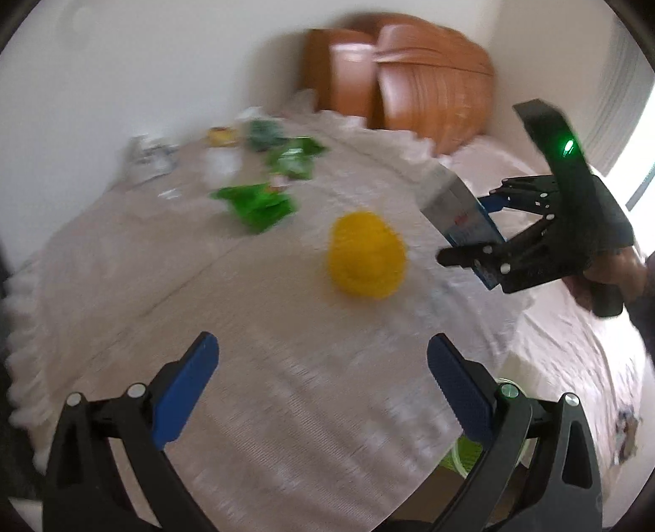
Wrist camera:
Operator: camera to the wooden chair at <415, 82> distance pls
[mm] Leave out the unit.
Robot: 559
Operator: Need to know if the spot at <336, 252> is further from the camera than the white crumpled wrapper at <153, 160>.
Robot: No
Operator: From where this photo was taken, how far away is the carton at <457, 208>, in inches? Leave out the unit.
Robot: 6.7
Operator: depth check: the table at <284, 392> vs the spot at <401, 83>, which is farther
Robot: spot at <401, 83>
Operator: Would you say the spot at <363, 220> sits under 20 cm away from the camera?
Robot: No
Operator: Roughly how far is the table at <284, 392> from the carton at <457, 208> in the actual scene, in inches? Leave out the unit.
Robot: 7.8
